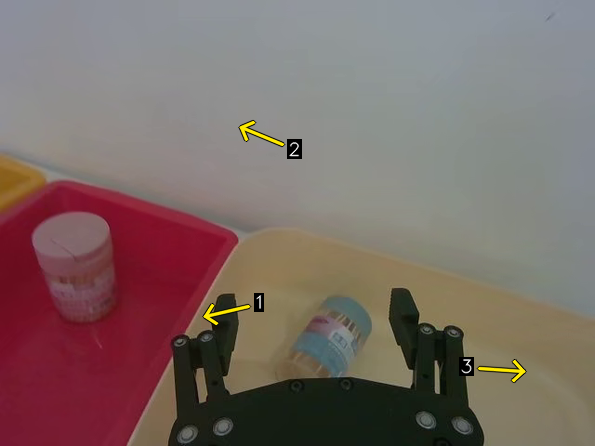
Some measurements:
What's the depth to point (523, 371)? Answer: About 0.355 m.
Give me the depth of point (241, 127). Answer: About 0.373 m.
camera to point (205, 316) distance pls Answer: About 0.256 m.
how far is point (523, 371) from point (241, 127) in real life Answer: About 0.371 m.
